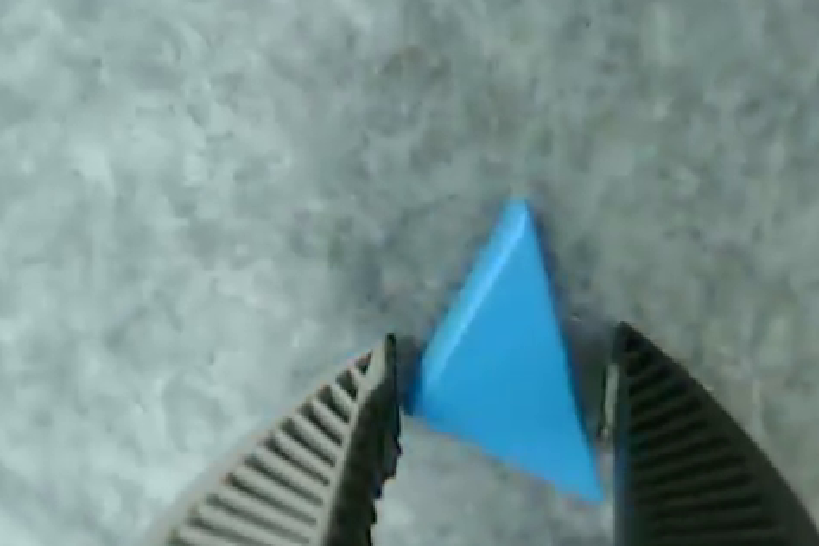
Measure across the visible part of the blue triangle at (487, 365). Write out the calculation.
Physical span: about 2.5 cm
Opposite edges: (408, 384), (567, 347)
Span in pixels = sqrt((567 - 408)^2 + (384 - 347)^2) = 163 px
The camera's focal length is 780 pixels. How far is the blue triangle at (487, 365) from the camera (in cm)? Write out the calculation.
Distance = focal length * physical span / span in pixels = 780 * 2.5 / 163 = 12.0 cm
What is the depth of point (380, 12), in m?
0.104
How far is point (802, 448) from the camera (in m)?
0.129
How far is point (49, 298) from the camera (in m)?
0.112
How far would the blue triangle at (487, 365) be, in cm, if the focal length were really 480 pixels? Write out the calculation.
Distance = focal length * physical span / span in pixels = 480 * 2.5 / 163 = 7.4 cm
